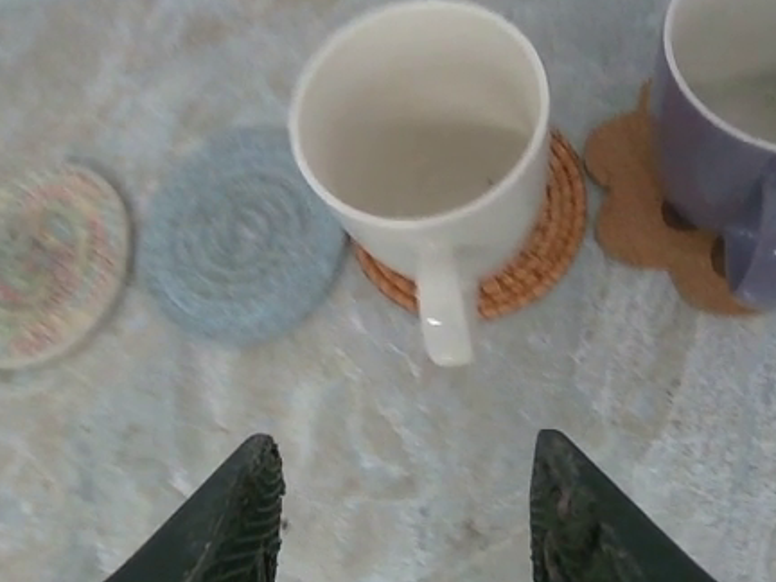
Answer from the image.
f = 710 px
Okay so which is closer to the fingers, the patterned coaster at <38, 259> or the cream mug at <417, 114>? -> The cream mug.
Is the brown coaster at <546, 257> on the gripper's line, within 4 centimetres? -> No.
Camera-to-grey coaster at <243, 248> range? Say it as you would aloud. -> Thirty-three centimetres.
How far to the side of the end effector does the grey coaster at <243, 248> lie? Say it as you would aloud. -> Seven centimetres left.
